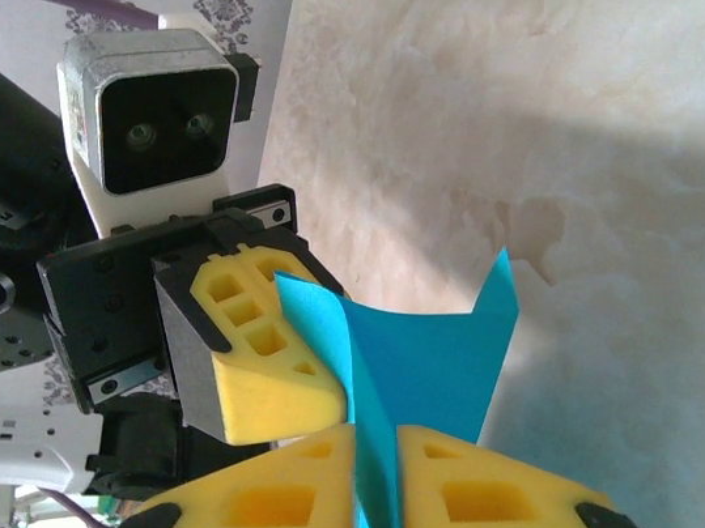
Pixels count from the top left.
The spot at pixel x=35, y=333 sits 258 mm from the camera.
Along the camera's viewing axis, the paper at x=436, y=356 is 128 mm out.
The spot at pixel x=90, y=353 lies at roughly 178 mm from the camera.
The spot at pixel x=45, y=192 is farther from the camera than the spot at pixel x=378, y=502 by 129 mm.
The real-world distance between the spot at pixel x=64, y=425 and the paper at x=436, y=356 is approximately 420 mm.
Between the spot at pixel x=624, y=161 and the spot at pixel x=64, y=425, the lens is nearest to the spot at pixel x=624, y=161.
